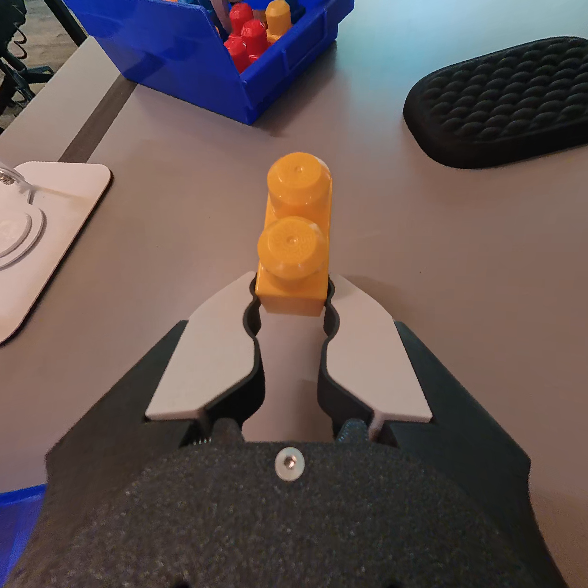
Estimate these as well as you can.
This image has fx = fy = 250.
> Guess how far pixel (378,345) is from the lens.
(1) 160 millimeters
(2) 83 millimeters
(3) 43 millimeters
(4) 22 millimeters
(2) 83 millimeters
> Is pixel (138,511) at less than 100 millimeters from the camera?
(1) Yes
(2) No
(1) Yes
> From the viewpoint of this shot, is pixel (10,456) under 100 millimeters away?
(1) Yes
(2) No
(2) No
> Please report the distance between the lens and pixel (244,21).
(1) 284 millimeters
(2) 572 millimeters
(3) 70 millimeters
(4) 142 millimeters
(1) 284 millimeters
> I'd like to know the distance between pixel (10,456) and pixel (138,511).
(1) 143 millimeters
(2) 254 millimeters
(2) 254 millimeters
